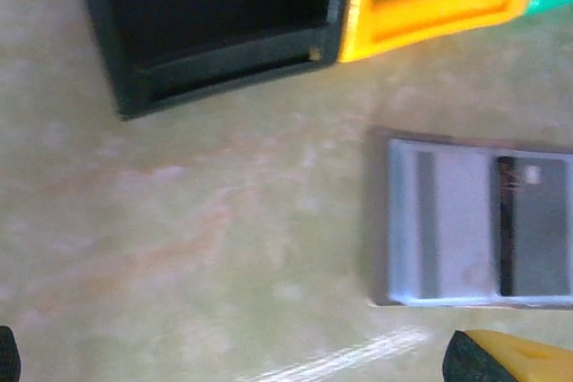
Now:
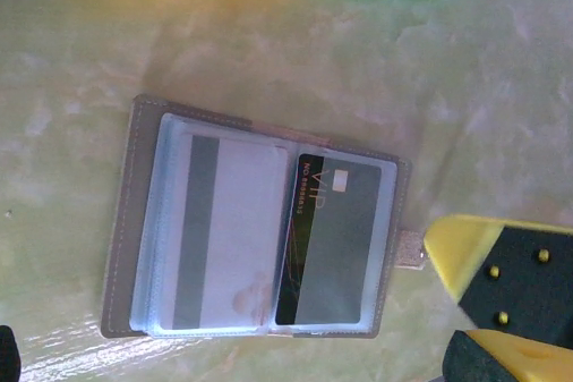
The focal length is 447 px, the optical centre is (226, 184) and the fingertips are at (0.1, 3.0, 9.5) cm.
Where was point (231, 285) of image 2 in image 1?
[460, 263]
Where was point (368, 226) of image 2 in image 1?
[563, 209]
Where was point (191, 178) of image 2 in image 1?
[418, 183]
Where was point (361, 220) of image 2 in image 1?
[556, 205]
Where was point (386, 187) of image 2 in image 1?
out of view
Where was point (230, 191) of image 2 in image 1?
[447, 190]
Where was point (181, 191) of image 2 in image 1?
[412, 193]
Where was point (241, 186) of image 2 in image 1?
[455, 186]
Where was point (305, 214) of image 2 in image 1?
[508, 203]
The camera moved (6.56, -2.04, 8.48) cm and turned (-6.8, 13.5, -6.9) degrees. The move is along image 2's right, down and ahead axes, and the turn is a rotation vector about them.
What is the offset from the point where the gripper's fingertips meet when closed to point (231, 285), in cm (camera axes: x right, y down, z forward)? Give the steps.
In image 1: (460, 263)
Lens distortion: small
Without the rotation = (460, 263) rotated by (6.8, -13.5, 6.9) degrees = (329, 224)
Disparity in x = 329 - 231 = 98 px
Pixels from centre = 329 - 226 = 103 px
Depth = (focal length * move right - pixels from centre * move ahead) / disparity = (447 * 6.56 - 103 * 8.48) / 98 = (2932.32 - 873.44) / 98 = 2058.88 / 98 = 21.0 cm
Right of the camera = (x - centre x) * depth / focal length = (231 - 226) * 21.0 / 447 = 0.2 cm
Down from the camera = (y - centre y) * depth / focal length = (285 - 184) * 21.0 / 447 = 4.7 cm
Offset = (right, down, depth) - fingertips = (0.2, 4.7, 21.0) - (0.1, 3.0, 9.5) = (0.1, 1.7, 11.5) cm
Is that point where the fingertips would close? no
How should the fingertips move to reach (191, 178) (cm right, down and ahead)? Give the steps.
In image 1: (418, 183)
Lens distortion: small
Without the rotation = (418, 183) rotated by (6.8, -13.5, 6.9) degrees = (305, 147)
Disparity in x = 305 - 191 = 114 px
Pixels from centre = 305 - 226 = 79 px
Depth = (focal length * move right - pixels from centre * move ahead) / disparity = (447 * 6.56 - 79 * 8.48) / 114 = (2932.32 - 669.92) / 114 = 2262.4 / 114 = 19.8 cm
Right of the camera = (x - centre x) * depth / focal length = (191 - 226) * 19.8 / 447 = -1.6 cm
Down from the camera = (y - centre y) * depth / focal length = (178 - 184) * 19.8 / 447 = -0.3 cm
Offset = (right, down, depth) - fingertips = (-1.6, -0.3, 19.8) - (0.1, 3.0, 9.5) = (-1.7, -3.3, 10.3) cm
Is that point where the fingertips would close? no
